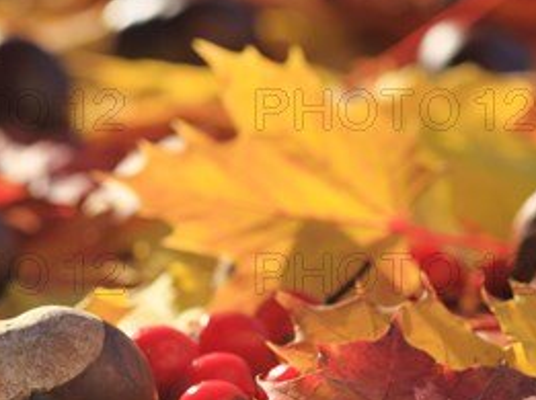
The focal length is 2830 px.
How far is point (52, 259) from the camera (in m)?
0.54
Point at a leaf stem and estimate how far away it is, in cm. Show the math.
Position in the image: (450, 238)
Edges: (389, 226), (510, 249)
Size in the image = sqrt((510 - 389)**2 + (249 - 226)**2) = 123 px
True size ~ 2.0 cm
Depth = focal length * true size / size in the image = 2830 * 2.0 / 123 = 46.0 cm
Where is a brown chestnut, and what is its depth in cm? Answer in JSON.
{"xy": [23, 398], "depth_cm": 37.9}
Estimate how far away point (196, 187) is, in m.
0.45
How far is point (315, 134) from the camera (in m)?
0.45
